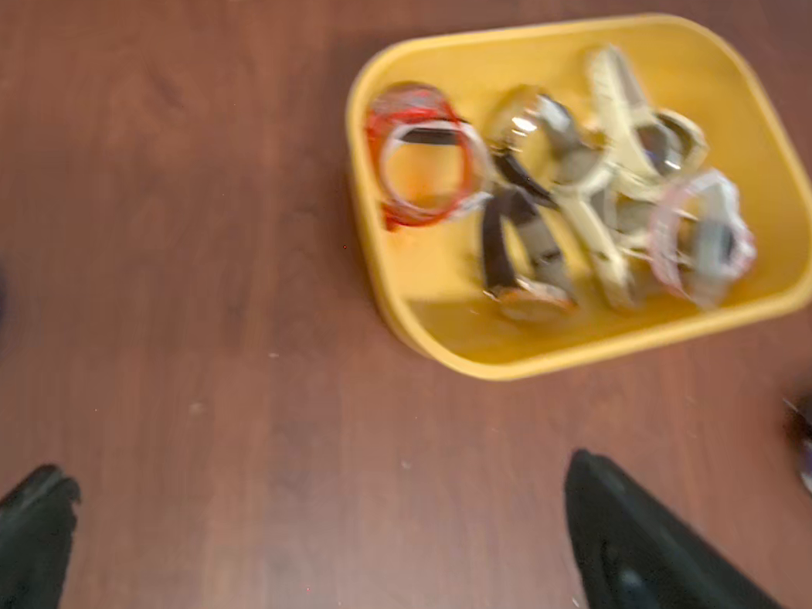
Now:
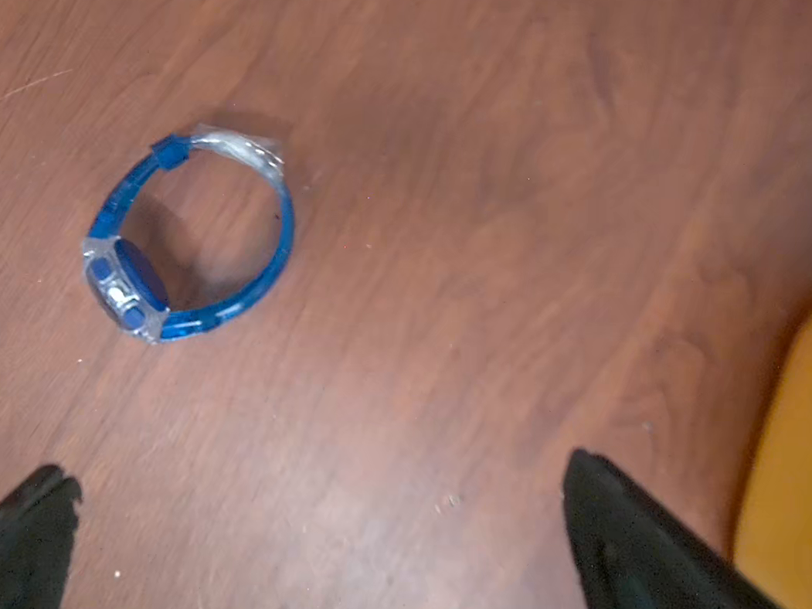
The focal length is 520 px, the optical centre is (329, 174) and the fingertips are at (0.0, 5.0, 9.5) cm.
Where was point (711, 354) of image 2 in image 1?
[316, 211]
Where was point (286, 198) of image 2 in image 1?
out of view
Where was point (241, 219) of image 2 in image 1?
out of view
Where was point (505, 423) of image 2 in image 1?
[209, 334]
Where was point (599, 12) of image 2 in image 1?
[148, 60]
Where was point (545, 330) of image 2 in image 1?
[206, 257]
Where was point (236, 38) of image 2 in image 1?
out of view
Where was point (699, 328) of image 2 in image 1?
[301, 201]
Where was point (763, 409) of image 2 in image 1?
[354, 221]
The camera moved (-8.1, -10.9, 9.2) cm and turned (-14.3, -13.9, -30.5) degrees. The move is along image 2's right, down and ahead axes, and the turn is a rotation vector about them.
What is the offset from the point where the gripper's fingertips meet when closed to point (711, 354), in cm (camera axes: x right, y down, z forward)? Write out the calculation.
In image 1: (316, 211)
Lens distortion: small
With the camera's turn undone = (316, 211) rotated by (14.3, 13.9, 30.5) degrees = (456, 107)
Parallax in x = 456 - 711 = -255 px
Pixels from centre = 456 - 329 = 127 px
Depth = (focal length * move right - pixels from centre * move ahead) / parallax = (520 * (-8.1) - 127 * 9.2) / (-255) = (-4212 - 1168.4) / (-255) = -5380.4 / (-255) = 21.1 cm
Right of the camera ≈ 15.6 cm
Down from the camera ≈ 6.8 cm
Offset = (right, down, depth) - fingertips = (15.6, 6.8, 21.1) - (0.0, 5.0, 9.5) = (15.6, 1.8, 11.6) cm
Between the fingers? no
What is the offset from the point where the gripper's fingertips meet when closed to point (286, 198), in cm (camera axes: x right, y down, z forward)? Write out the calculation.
In image 1: out of view, so can't triangulate
Estimated depth ≈ 19.3 cm
Right of the camera = (x - centre x) * depth / focal length = (286 - 329) * 19.3 / 520 = -1.6 cm
Down from the camera = (y - centre y) * depth / focal length = (198 - 174) * 19.3 / 520 = 0.9 cm
Offset = (right, down, depth) - fingertips = (-1.6, 0.9, 19.3) - (0.0, 5.0, 9.5) = (-1.6, -4.1, 9.8) cm
Between the fingers? no
